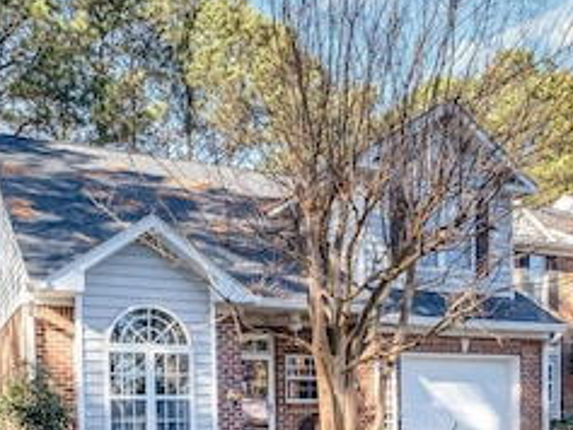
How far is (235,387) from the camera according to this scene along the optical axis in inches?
467

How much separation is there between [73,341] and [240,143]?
5.30 metres

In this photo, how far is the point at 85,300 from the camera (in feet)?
35.6

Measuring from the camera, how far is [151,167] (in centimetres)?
1586

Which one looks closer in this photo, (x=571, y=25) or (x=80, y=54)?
(x=571, y=25)

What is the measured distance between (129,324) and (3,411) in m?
2.28

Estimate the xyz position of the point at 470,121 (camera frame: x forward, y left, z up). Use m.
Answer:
(6.17, -1.48, 0.73)

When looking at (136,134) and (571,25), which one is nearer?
(571,25)

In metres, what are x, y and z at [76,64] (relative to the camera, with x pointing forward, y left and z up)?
(22.86, 6.54, 4.57)

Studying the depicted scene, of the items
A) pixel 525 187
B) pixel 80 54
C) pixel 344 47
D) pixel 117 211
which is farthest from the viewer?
pixel 80 54

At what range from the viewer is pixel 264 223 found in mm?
7324

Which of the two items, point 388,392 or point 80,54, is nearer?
point 388,392

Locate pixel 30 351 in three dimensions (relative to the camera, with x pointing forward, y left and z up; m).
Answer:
(10.52, 3.86, -2.06)

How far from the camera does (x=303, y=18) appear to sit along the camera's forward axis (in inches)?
243

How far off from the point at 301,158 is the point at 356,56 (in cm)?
91

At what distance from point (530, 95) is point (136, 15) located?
20496mm

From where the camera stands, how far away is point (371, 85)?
6177 millimetres

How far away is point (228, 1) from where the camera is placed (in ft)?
81.1

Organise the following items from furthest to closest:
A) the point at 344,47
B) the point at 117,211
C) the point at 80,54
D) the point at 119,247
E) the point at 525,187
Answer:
the point at 80,54 → the point at 117,211 → the point at 119,247 → the point at 525,187 → the point at 344,47

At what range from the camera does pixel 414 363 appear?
14087 millimetres

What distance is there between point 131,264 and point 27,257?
158 cm

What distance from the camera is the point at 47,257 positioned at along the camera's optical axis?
36.3 feet

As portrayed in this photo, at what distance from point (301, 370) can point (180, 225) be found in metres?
3.51
